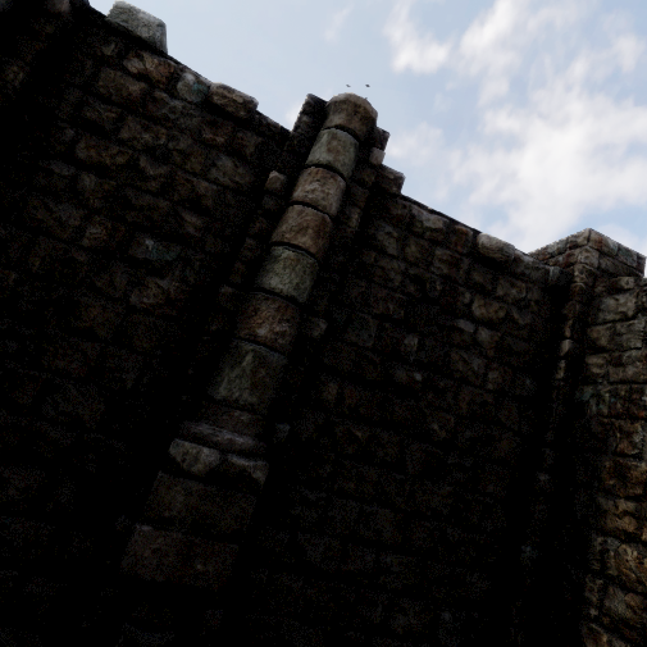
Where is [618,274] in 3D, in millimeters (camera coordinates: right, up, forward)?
(4848, 808, 6804)

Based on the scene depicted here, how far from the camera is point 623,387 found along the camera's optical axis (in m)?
5.46

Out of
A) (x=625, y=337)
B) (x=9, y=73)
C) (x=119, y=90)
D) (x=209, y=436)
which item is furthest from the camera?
(x=625, y=337)

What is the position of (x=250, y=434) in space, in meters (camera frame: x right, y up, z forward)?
(-0.79, -1.19, 4.40)

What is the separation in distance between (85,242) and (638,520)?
7090mm

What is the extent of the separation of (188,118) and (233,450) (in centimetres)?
426

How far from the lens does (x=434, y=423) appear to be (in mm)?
5722

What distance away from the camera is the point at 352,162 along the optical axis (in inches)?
217

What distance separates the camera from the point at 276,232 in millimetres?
5074

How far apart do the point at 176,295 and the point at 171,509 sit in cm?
240

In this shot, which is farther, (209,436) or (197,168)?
(197,168)

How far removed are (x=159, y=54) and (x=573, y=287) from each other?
22.8 feet

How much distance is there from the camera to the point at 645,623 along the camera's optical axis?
427cm

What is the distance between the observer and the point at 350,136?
5432mm

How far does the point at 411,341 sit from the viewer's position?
5830mm

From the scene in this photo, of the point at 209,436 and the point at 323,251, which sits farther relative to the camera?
the point at 323,251

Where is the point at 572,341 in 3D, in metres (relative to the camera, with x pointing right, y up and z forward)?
(3.75, -0.27, 6.24)

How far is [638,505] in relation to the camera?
475 cm

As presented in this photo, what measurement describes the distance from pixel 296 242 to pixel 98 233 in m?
2.34

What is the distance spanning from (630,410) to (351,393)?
3.54m

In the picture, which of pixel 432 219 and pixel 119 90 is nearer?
pixel 119 90

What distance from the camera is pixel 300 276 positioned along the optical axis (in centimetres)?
484

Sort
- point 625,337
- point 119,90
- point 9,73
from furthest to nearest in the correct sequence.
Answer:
point 625,337
point 119,90
point 9,73
